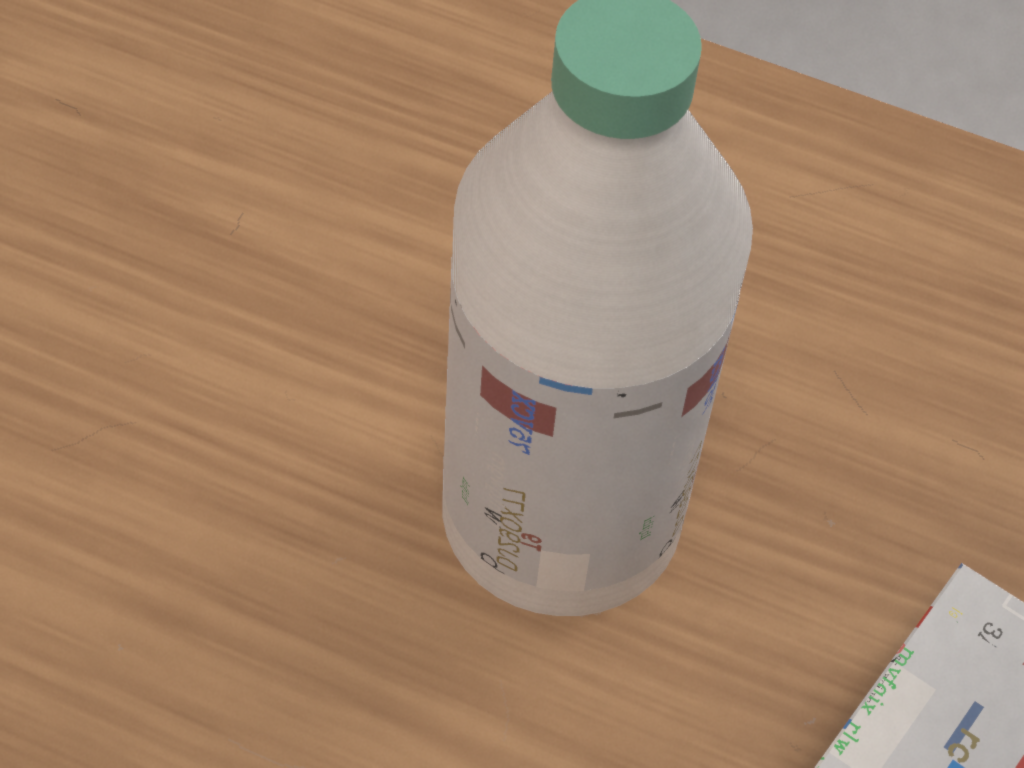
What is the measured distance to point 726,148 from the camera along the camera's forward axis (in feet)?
2.098

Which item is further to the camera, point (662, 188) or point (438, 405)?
point (438, 405)

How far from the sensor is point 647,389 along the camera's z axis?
0.452m

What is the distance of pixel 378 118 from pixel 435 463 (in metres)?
0.132

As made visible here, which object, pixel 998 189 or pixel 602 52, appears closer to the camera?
pixel 602 52

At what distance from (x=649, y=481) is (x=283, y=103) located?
21.8cm

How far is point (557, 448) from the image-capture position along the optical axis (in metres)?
0.471

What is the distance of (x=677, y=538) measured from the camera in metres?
0.547

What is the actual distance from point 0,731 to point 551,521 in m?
0.155

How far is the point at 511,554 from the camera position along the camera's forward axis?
0.522m

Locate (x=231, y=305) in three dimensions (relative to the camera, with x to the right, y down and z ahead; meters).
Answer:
(-0.085, -0.024, 0.595)

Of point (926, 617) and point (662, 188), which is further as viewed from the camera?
point (926, 617)

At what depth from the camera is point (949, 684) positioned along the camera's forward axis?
0.496m

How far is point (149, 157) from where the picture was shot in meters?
0.625

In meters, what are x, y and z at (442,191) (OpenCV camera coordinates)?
(-0.022, -0.061, 0.624)

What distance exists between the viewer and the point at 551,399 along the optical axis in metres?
0.455

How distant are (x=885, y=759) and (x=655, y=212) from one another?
15.6 centimetres

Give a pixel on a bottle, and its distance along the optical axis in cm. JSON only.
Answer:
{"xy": [589, 318], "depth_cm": 43.0}
